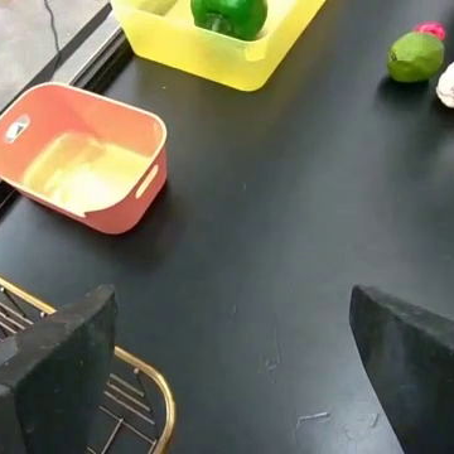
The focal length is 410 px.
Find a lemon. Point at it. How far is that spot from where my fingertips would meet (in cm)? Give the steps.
Where the fingertips would meet: pixel (236, 302), depth: about 11.0 cm
Lemon: pixel (418, 49), depth: about 37.6 cm
Ahead = object depth - fingertip depth = 37.6 - 11.0 = 26.6 cm
Right of the fingertips: about 19.3 cm
Down from the fingertips: about -18.7 cm
Total distance = sqrt(ahead^2 + right^2 + down^2) = sqrt(26.6^2 + 19.3^2 + (-18.7)^2) = 37.8 cm
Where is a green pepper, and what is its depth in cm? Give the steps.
Position in the image: (216, 19)
Edges: (194, 20), (265, 20)
Apparent span = 265 - 194 = 71 px
Actual span: about 7.6 cm
Depth = focal length * actual span / apparent span = 410 * 7.6 / 71 = 43.9 cm
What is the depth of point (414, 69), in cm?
38.3
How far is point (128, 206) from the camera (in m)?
0.32
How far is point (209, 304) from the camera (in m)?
0.32
